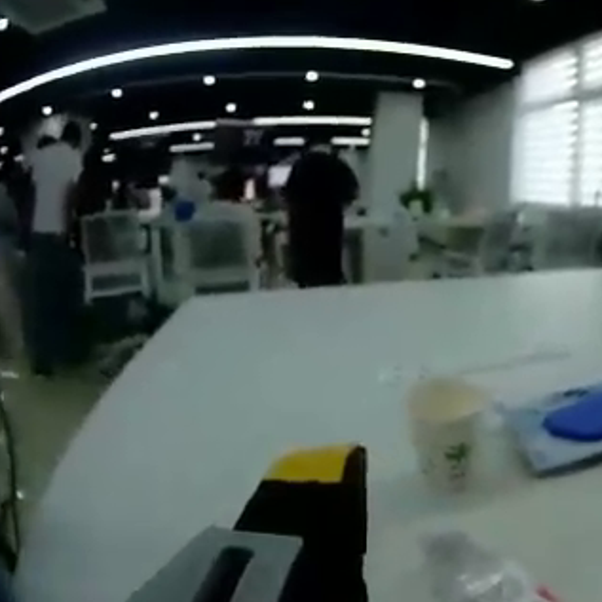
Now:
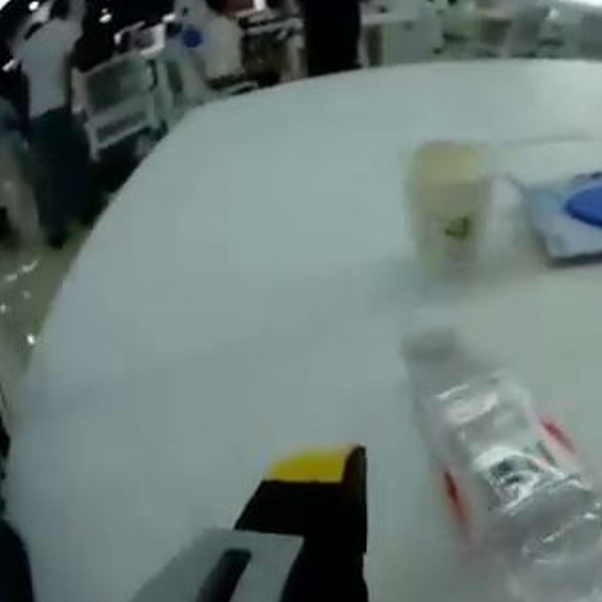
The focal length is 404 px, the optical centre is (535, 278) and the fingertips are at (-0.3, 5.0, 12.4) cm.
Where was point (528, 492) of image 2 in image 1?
out of view
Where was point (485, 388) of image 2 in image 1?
[493, 570]
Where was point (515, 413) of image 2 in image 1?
[516, 585]
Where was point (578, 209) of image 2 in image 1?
[554, 426]
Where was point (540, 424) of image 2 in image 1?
[535, 591]
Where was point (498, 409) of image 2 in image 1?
[503, 583]
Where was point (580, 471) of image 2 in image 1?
out of view
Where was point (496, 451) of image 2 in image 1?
out of view
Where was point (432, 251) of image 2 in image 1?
[435, 473]
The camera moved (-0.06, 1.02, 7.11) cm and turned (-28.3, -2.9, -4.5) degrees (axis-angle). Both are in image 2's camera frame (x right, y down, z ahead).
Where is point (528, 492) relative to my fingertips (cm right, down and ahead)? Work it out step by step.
In image 1: out of view, so can't triangulate
Estimated depth ≈ 12.4 cm
Right of the camera ≈ -0.2 cm
Down from the camera ≈ 7.3 cm
From the fingertips = (right, down, depth) - fingertips = (-0.2, 7.3, 12.4) - (-0.3, 5.0, 12.4) = (0.1, 2.3, 0.0) cm
Would the fingertips close on that exact spot? no
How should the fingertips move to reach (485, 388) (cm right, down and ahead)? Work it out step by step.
In image 1: (493, 570)
Lens distortion: too large to triangulate
Estimated depth ≈ 15.8 cm
Right of the camera = (x - centre x) * depth / focal length = (485 - 535) * 15.8 / 404 = -2.0 cm
Down from the camera = (y - centre y) * depth / focal length = (388 - 278) * 15.8 / 404 = 4.3 cm
From the fingertips = (right, down, depth) - fingertips = (-2.0, 4.3, 15.8) - (-0.3, 5.0, 12.4) = (-1.7, -0.7, 3.4) cm
Would the fingertips close on that exact spot? no
